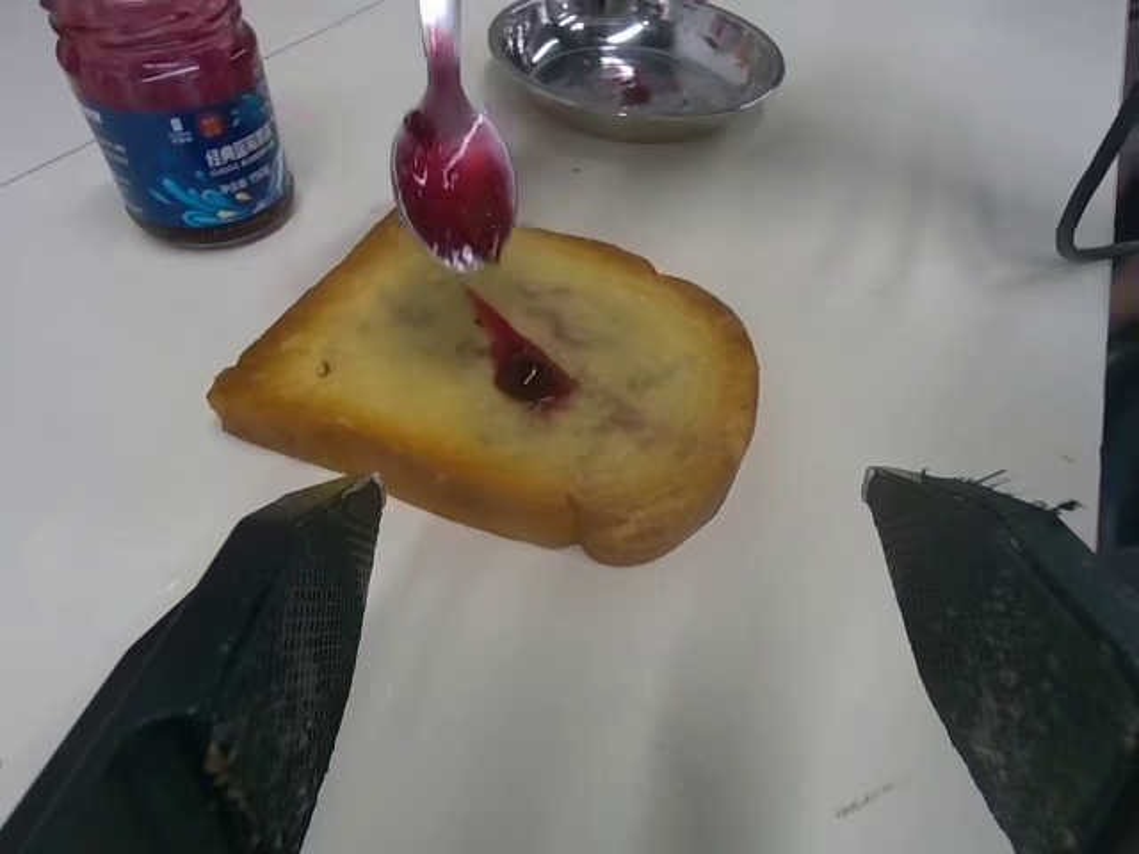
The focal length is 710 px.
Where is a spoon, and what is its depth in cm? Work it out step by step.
Position in the image: (452, 173)
Opposite edges: (395, 136), (499, 136)
Apparent span = 499 − 395 = 104 px
True span ≈ 2.3 cm
Distance from the camera = focal length × true span ÷ apparent span = 710 × 2.3 ÷ 104 = 15.7 cm
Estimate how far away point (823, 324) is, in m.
0.241
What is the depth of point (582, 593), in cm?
17.1
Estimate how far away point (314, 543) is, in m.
0.077
